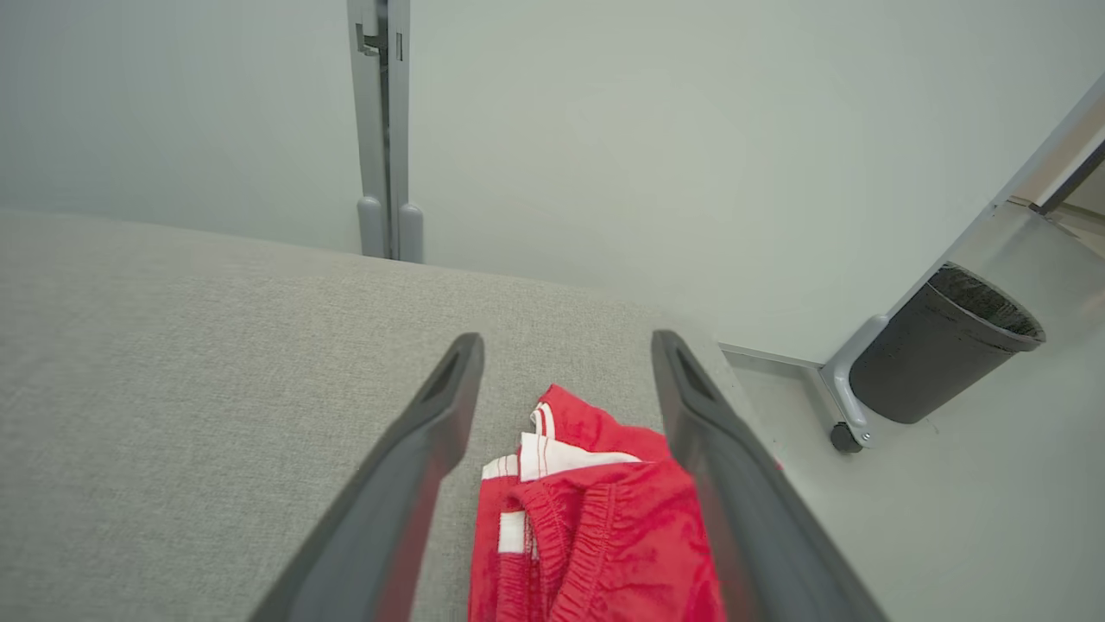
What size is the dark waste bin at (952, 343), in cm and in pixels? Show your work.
Real span ≈ 37.7 cm
Edge pixels: (882, 415), (1003, 293)
Span in pixels = √((1003 - 882)² + (415 - 293)²) = 172 px
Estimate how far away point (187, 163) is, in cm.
68.9
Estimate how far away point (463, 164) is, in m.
0.705
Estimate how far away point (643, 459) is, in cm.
30.1
